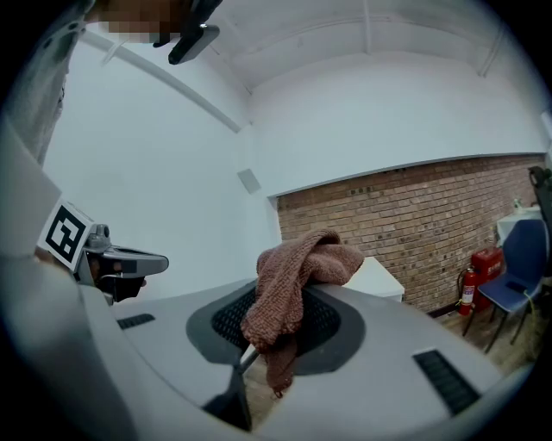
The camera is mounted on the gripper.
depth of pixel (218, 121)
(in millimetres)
1019mm
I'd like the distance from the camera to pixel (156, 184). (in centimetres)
52.6cm
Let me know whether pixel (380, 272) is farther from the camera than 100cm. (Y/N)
N
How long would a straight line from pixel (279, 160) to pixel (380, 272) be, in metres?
1.213m
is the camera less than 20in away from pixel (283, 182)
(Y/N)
N
